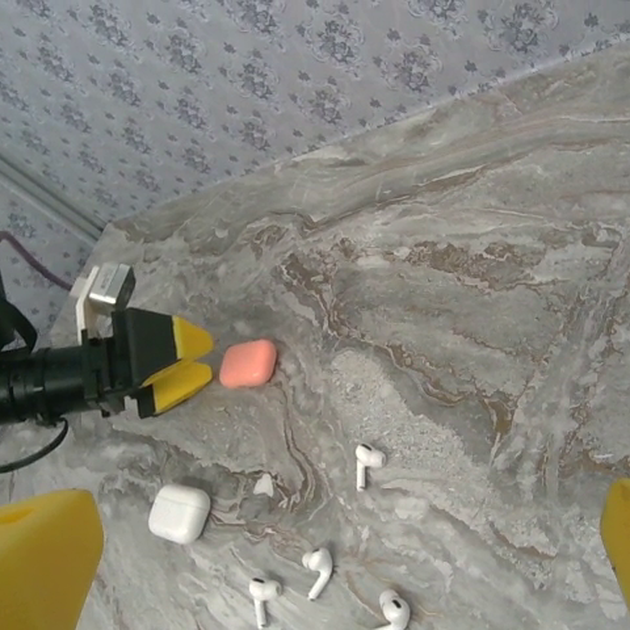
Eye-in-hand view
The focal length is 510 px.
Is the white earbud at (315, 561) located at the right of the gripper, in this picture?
no
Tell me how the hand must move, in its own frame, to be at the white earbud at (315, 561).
left 0.022 m, down 0.228 m and forward 0.168 m
